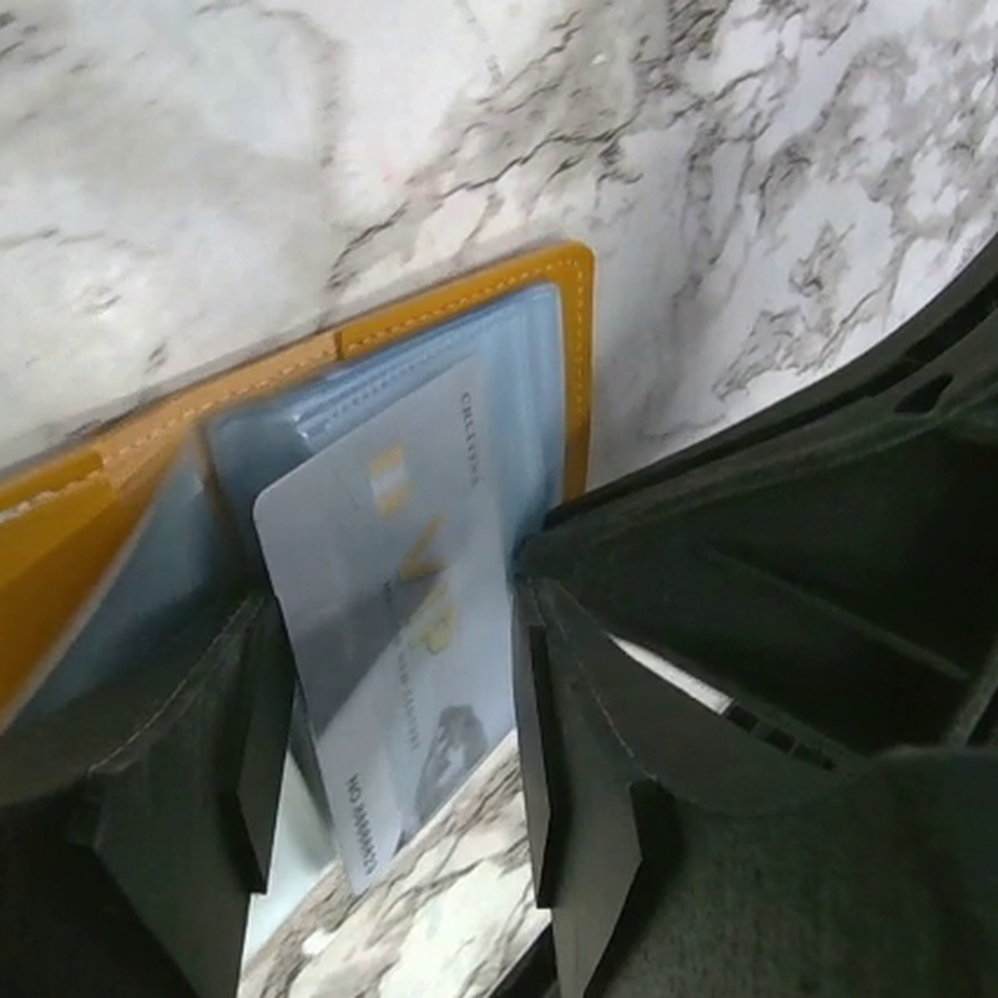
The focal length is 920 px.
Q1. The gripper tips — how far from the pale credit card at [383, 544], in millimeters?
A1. ~11 millimeters.

